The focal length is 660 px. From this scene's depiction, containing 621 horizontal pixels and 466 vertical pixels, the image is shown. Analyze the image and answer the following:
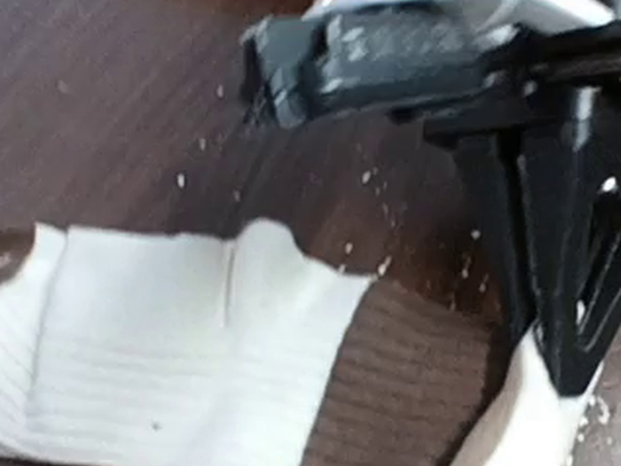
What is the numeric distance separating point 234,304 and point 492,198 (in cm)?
9.1

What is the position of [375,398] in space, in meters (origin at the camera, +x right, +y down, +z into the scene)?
(0.019, 0.051, 0.199)

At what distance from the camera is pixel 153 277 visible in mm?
224

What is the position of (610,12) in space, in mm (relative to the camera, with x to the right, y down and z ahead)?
(84, -64, 168)

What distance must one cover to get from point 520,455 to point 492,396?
1.40 inches

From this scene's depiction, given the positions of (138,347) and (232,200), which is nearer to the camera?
(138,347)

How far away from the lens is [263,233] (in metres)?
0.235

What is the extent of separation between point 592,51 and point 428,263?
0.333ft

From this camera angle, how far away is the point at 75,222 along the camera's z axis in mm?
258

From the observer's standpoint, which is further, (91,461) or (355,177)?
(355,177)

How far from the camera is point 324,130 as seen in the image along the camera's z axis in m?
0.280

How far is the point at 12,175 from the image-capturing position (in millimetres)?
279

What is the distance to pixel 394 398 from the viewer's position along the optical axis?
199 millimetres

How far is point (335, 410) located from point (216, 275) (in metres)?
0.062

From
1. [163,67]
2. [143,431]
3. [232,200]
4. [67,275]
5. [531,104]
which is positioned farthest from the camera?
[163,67]

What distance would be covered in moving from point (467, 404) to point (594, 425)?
0.140 ft

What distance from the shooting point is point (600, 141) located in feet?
0.518

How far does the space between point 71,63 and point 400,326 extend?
0.742 ft

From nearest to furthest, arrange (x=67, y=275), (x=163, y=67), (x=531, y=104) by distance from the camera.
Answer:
(x=531, y=104)
(x=67, y=275)
(x=163, y=67)

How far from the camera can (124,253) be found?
0.228 metres

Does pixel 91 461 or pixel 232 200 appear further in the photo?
pixel 232 200

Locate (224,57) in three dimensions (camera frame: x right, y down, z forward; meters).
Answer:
(-0.044, -0.086, 0.317)

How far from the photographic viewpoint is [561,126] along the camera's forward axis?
160 millimetres
